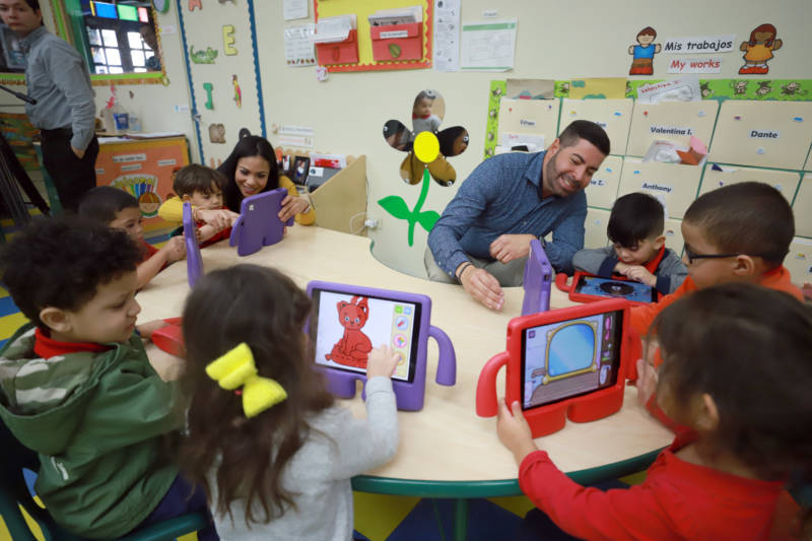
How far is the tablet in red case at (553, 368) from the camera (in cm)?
87.4
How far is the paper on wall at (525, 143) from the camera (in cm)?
229.1
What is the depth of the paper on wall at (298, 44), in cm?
295.1
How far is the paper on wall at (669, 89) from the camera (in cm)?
186.4
